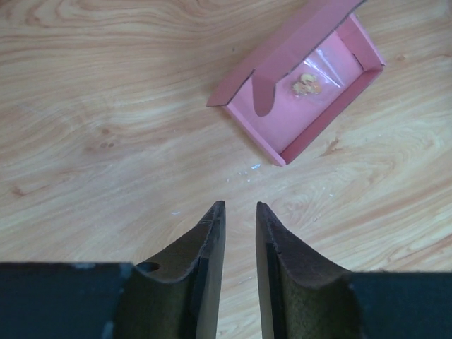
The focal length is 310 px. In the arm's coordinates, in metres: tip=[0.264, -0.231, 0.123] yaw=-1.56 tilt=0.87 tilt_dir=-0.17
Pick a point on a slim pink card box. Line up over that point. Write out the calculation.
Slim pink card box: at (284, 120)
Spot straight below the gripper: (212, 187)
Gap right in the picture: about 0.063 m
Gap up in the picture: about 0.059 m
Picture right, in the arm's axes = (cos(yaw), sin(yaw)) = (cos(-1.56), sin(-1.56)) = (0.011, -1.000)
Picture up, in the arm's axes = (-sin(yaw), cos(yaw)) = (1.000, 0.011)
Move = gap right * picture right + gap up * picture up = 0.063 * (0.011, -1.000) + 0.059 * (1.000, 0.011) = (0.060, -0.062) m
Target = tip + move = (0.264, -0.231) + (0.060, -0.062) = (0.324, -0.293) m
Distance to move = sqrt(0.060^2 + (-0.062)^2) = 0.086 m
Already lined up (within 0.02 m)? 0.086 >= 0.02, so no
